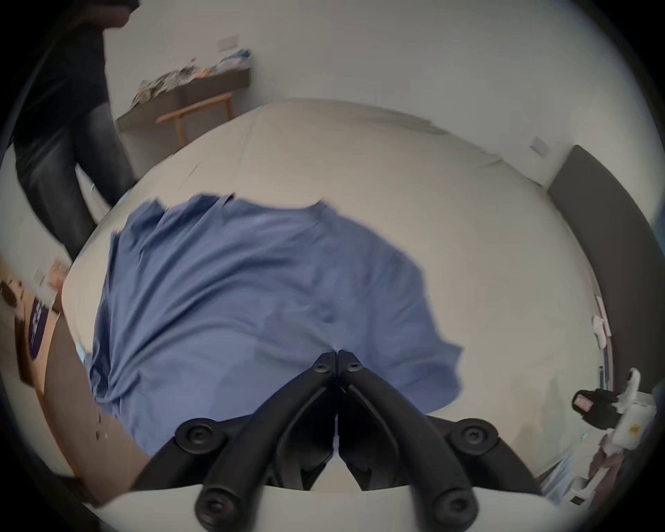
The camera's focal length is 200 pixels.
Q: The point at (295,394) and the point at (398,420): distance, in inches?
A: 1.6 inches
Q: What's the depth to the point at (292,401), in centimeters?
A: 6.3 centimeters
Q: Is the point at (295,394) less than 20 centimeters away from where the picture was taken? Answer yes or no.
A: Yes
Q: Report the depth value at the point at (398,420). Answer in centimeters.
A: 5.0 centimeters
